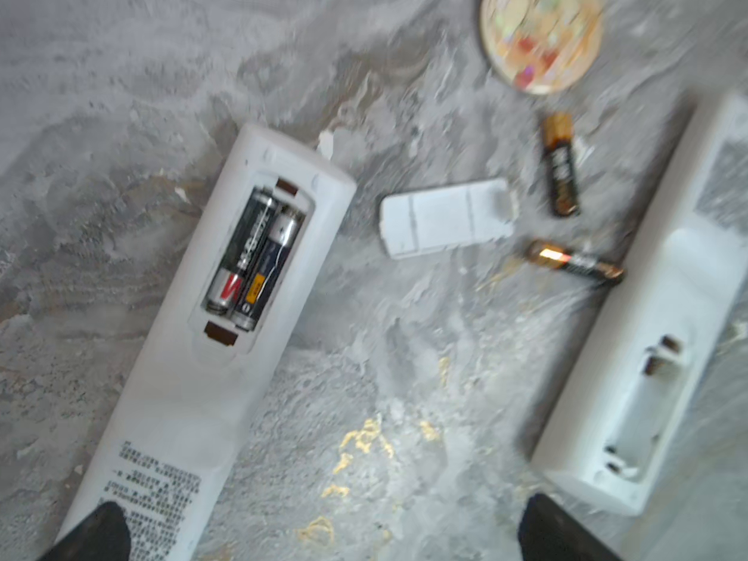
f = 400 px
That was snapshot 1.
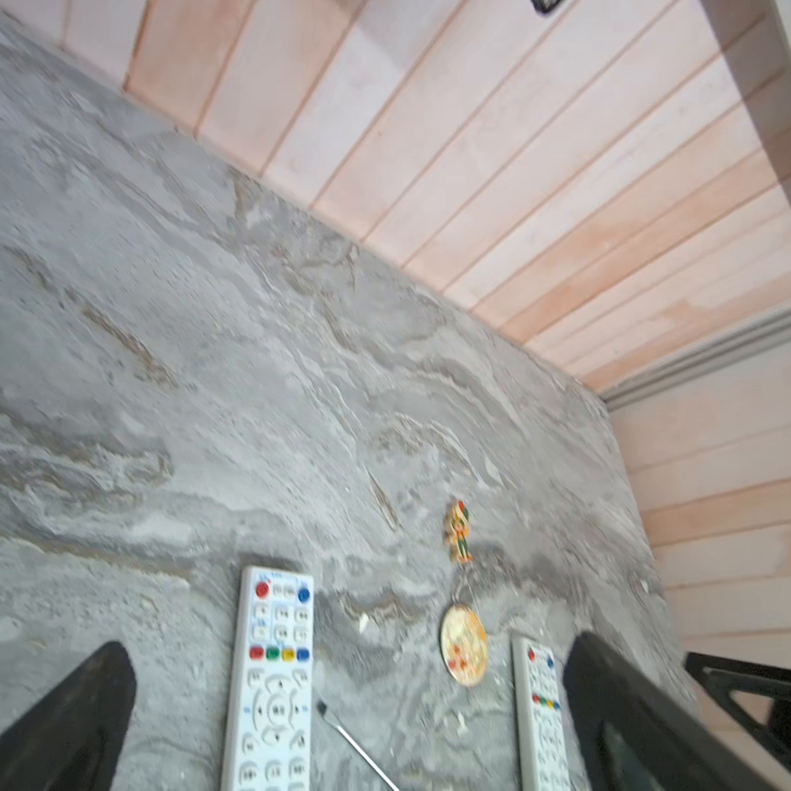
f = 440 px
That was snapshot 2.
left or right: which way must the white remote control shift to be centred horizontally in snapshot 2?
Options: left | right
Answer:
right
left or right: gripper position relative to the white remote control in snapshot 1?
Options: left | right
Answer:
left
